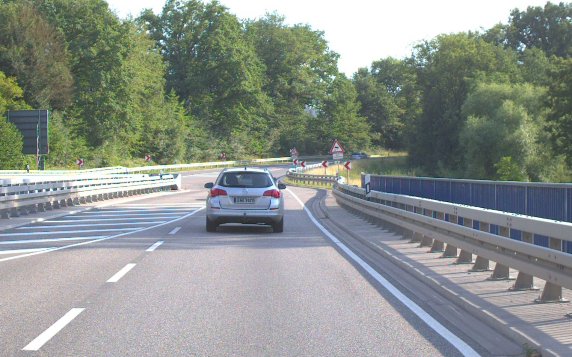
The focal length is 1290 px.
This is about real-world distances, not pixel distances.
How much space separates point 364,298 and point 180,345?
4581mm

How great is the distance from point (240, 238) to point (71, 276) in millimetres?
10361

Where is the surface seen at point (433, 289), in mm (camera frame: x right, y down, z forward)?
(1837, 1377, 16045)

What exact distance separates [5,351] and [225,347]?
180 centimetres

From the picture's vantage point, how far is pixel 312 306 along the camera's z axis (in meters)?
14.0

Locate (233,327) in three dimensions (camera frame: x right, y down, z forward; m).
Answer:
(-0.50, 1.40, 12.11)

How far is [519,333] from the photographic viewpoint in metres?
11.2

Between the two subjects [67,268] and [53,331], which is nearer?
[53,331]

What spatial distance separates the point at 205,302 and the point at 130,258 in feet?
21.3

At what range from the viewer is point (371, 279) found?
17595 millimetres

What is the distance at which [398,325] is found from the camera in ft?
40.6

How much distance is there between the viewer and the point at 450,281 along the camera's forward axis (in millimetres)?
16224

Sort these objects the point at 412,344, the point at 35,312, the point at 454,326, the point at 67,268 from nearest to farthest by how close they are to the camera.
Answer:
the point at 412,344
the point at 454,326
the point at 35,312
the point at 67,268

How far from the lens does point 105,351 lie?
10.4 meters

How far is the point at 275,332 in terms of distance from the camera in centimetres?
1178

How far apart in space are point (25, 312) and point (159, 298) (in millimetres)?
1942

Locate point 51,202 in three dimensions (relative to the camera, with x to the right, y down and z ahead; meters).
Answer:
(-6.66, 0.68, 36.36)

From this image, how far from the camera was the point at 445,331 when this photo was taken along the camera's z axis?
11914 millimetres

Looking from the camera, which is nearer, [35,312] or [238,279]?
[35,312]

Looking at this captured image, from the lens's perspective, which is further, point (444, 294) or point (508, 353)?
point (444, 294)

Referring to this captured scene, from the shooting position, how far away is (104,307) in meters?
13.5

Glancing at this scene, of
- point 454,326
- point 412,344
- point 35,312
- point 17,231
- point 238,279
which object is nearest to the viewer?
point 412,344

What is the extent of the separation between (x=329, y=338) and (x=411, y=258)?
360 inches
